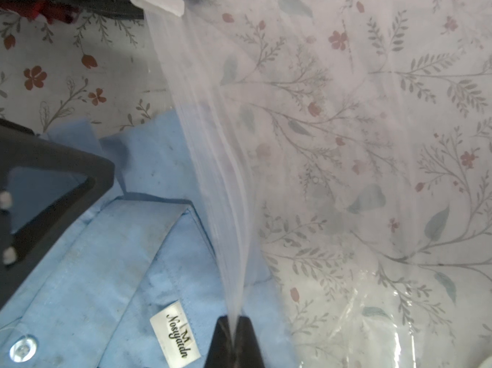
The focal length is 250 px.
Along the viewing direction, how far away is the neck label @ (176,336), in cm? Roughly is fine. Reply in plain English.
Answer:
The neck label @ (176,336) appears at a camera distance of 15 cm.
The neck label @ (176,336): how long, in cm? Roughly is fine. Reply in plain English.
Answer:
The physical length of the neck label @ (176,336) comes to roughly 4 cm.
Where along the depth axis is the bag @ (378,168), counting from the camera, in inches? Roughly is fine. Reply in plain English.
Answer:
From the viewpoint of this photo, the bag @ (378,168) is 8 in away.
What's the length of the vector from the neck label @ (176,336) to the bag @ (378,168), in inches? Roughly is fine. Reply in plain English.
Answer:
The Euclidean distance from the neck label @ (176,336) to the bag @ (378,168) measures 7 in.
